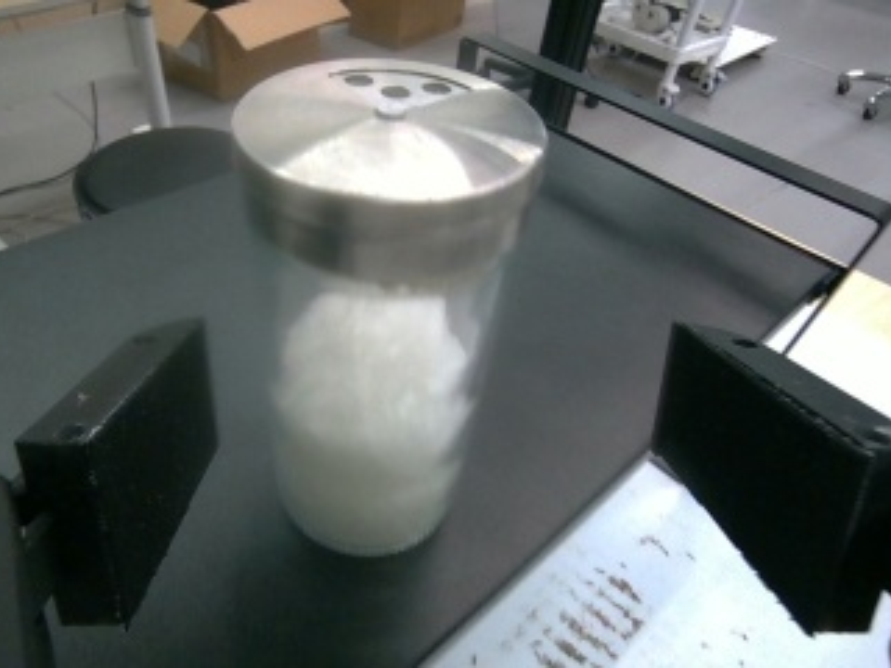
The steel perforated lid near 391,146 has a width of 4.3 cm.
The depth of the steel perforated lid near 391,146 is 8.6 cm.
